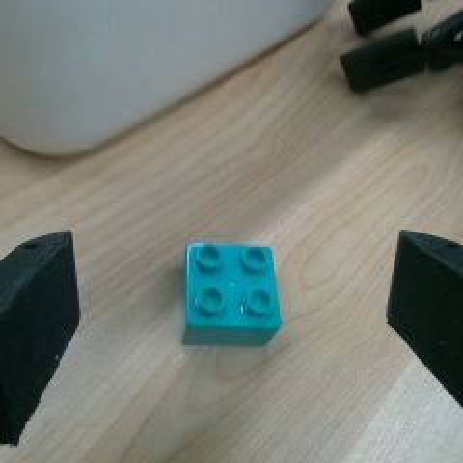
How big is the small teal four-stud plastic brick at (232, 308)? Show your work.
Real size ~ 3.5 cm
Endpoints: (232, 244), (232, 344)
Size in pixels = 344 - 244 = 100 px
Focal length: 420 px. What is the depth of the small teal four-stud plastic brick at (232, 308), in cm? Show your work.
Depth = focal length * real size / size in pixels = 420 * 3.5 / 100 = 14.7 cm
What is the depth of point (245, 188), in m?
0.193
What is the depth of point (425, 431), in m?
0.141
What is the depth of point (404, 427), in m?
0.141
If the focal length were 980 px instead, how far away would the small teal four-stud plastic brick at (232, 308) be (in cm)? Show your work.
Depth = focal length * real size / size in pixels = 980 * 3.5 / 100 = 34.3 cm
